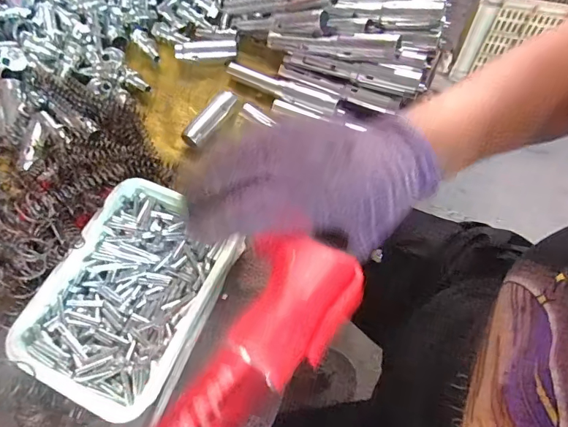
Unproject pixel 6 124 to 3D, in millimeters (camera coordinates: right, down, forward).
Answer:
(-286, -91, 440)

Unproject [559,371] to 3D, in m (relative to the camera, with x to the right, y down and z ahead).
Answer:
(0.136, 0.078, 0.215)

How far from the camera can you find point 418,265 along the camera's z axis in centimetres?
48.5

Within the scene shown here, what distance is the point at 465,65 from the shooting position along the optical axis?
45.24 inches

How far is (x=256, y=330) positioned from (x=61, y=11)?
1.529 feet

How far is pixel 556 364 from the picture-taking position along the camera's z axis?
0.710 ft

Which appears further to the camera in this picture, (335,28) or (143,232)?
(335,28)

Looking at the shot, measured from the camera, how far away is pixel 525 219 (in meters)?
1.13

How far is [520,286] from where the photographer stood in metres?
0.27

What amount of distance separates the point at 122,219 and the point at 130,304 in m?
0.07

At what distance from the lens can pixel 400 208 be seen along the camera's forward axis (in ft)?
0.83

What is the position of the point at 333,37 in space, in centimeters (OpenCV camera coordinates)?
(5.1, -18.2, 44.4)

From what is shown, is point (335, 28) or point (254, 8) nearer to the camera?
point (335, 28)

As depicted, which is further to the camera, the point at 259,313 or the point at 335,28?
the point at 335,28

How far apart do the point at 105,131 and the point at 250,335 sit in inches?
12.64

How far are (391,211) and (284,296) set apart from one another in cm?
8.4

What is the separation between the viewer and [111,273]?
0.38m

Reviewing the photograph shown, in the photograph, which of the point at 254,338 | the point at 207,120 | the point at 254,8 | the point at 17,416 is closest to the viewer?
the point at 254,338

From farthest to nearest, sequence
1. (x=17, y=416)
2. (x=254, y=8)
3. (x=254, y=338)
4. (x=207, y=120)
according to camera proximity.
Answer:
(x=254, y=8)
(x=207, y=120)
(x=17, y=416)
(x=254, y=338)

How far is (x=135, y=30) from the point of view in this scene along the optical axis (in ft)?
1.67

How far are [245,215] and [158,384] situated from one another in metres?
0.18

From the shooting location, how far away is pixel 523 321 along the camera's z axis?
0.831 ft
